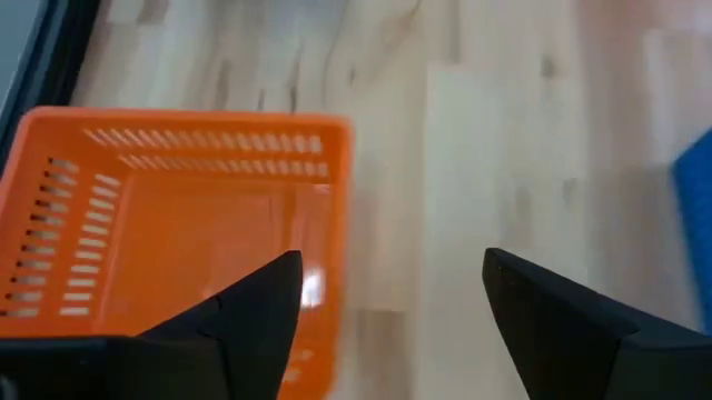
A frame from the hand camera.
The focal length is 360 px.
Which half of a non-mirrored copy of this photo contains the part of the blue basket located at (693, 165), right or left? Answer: right
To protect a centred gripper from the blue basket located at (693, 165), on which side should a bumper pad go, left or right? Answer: right
